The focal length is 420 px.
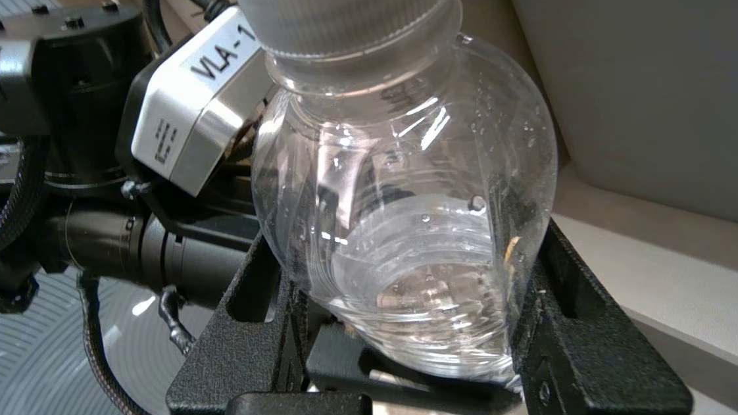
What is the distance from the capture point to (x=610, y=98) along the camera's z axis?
35.5cm

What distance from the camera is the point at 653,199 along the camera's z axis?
0.41 m

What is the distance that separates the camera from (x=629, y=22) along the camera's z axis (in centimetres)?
29.2

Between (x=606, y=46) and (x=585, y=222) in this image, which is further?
(x=585, y=222)

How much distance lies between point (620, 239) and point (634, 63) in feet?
0.52

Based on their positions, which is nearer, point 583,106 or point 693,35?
point 693,35

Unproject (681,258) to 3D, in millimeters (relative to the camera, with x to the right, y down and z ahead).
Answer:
(258, 42, 349)

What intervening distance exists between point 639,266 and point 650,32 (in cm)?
19.0

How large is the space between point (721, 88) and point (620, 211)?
146mm

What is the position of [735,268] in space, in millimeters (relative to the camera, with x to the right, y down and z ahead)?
(281, 46, 325)

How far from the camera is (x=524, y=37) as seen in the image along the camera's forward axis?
1.203 ft

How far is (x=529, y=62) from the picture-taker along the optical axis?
380 millimetres

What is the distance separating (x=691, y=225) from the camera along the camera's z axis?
36.1 cm

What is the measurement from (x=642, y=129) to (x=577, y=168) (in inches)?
3.92

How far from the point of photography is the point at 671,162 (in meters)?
0.36

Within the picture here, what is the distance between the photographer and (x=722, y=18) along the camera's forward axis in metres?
0.25

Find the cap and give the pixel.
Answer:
[343,6]
